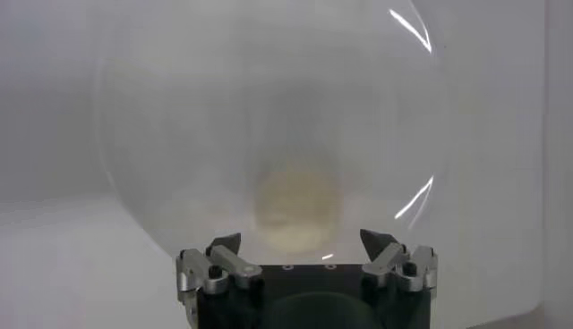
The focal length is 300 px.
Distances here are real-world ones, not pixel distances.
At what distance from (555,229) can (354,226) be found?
0.865 ft

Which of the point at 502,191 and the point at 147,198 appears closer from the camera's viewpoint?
the point at 147,198

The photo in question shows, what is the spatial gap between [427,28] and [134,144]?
0.988 ft

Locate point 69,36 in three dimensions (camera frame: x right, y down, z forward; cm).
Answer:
(-16.9, -10.1, 22.6)

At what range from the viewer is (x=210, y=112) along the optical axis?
25.3cm

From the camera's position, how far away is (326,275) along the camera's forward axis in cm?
15.6

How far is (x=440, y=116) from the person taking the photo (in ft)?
1.007

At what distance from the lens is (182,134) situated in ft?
0.814

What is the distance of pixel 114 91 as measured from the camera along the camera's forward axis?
0.767 ft

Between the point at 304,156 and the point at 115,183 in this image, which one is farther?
the point at 304,156

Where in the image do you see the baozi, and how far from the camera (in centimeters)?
(297, 208), 27.7 centimeters

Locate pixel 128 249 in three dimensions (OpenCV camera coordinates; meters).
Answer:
(-0.133, 0.067, 0.243)

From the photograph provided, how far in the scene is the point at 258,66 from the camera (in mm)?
260

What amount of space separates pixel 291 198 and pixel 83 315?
195mm

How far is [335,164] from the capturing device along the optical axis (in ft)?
0.931

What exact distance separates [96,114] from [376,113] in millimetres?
245

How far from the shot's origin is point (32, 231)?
0.226 m
